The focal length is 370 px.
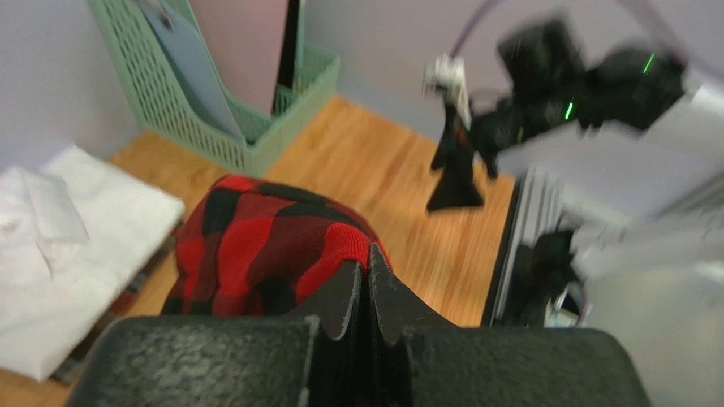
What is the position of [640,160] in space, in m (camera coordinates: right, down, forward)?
(0.546, -0.093, 0.725)

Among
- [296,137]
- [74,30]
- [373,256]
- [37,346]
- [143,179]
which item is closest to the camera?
[373,256]

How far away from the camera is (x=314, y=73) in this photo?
0.83m

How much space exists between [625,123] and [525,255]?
0.39 m

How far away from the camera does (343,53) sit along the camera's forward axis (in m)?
0.82

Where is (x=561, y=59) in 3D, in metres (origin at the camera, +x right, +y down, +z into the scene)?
(0.195, -0.148, 0.364)

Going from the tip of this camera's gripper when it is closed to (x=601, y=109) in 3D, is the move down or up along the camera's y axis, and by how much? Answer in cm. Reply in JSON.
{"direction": "up", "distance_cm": 11.6}

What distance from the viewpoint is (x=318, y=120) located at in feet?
2.65

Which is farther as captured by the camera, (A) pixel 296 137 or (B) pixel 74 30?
(A) pixel 296 137

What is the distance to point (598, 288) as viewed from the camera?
0.69m

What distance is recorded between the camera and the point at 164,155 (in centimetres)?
67.9

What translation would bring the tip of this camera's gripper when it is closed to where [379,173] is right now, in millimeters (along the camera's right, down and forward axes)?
(27, -89, 607)

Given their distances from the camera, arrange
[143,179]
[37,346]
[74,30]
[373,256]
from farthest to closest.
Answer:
[143,179] > [74,30] > [37,346] > [373,256]

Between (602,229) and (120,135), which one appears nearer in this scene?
(602,229)

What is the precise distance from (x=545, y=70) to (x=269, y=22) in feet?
1.39

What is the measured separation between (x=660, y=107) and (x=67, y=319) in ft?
2.30

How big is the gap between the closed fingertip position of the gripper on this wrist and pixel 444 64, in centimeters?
33.6

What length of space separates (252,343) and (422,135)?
2.782 feet

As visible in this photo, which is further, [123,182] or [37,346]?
[123,182]

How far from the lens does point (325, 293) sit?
0.306 feet

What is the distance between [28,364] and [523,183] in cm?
87.7

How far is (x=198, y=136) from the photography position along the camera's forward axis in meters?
0.65

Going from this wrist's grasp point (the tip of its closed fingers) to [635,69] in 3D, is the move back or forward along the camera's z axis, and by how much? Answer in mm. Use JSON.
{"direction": "forward", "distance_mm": 188}

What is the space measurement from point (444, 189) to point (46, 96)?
1.878 feet

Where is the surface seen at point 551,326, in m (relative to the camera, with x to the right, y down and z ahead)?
(0.320, 0.207, 0.632)

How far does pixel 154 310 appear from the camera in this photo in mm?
521

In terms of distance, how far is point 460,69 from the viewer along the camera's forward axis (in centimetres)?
41.2
